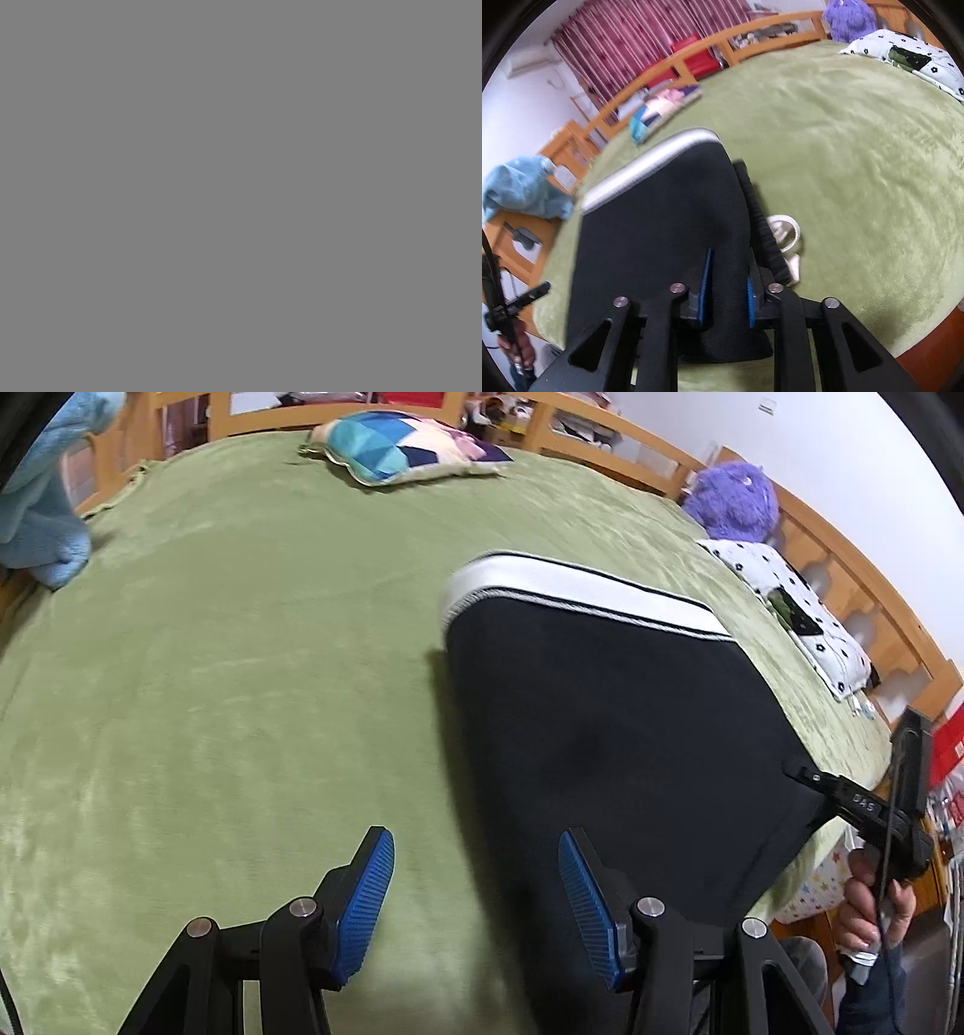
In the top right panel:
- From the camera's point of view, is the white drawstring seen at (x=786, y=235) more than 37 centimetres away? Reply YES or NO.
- NO
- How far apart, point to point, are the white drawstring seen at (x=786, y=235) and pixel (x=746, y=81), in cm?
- Best guess: 64.3 centimetres.
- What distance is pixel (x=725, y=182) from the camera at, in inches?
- The depth is 5.5 inches.
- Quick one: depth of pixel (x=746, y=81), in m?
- Around 0.575 metres.
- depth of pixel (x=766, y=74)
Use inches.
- Roughly 21.8 inches.
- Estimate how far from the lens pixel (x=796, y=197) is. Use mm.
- Close to 189 millimetres.
